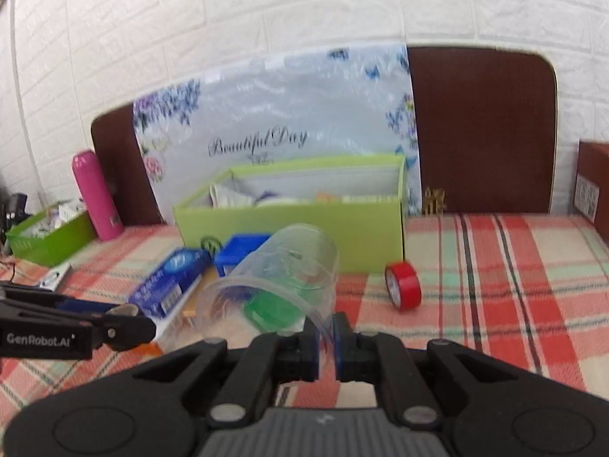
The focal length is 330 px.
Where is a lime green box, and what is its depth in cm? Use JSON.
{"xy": [365, 222], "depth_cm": 32.7}
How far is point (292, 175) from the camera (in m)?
0.491
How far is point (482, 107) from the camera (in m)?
0.384
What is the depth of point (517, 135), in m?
0.387
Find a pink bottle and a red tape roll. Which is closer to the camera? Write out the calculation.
Pink bottle: pixel (85, 164), depth ~ 52.5 cm
Red tape roll: pixel (402, 278), depth ~ 28.8 cm
Compare the depths: 28.8 < 52.5
Closer: red tape roll
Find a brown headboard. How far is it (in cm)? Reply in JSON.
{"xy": [485, 105], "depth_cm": 38.1}
